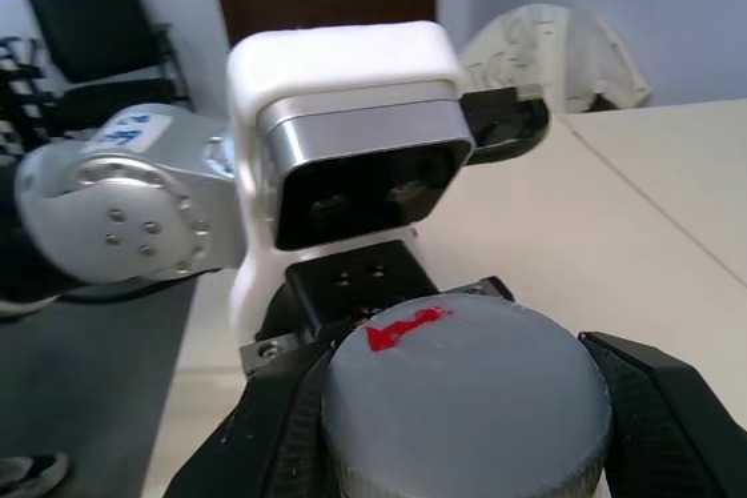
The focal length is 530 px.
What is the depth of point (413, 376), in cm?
8.8
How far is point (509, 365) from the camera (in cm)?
9.0
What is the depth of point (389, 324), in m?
0.098
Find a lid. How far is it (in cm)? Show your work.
Location: (466, 422)
Edge pixels: (325, 419), (610, 419)
Size in the image = 610 − 325 = 285 px
True size ≈ 4.6 cm
Distance from the camera = focal length × true size ÷ size in the image = 530 × 4.6 ÷ 285 = 8.6 cm
